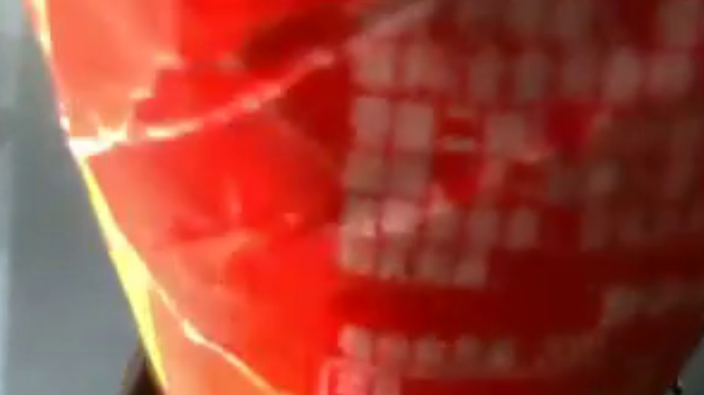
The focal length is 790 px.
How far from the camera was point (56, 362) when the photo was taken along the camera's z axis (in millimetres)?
209

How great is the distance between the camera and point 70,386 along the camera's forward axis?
0.20 metres

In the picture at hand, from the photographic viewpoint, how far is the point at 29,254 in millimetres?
235

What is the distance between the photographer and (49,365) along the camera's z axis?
0.21 metres

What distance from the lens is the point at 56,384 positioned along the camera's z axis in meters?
0.20
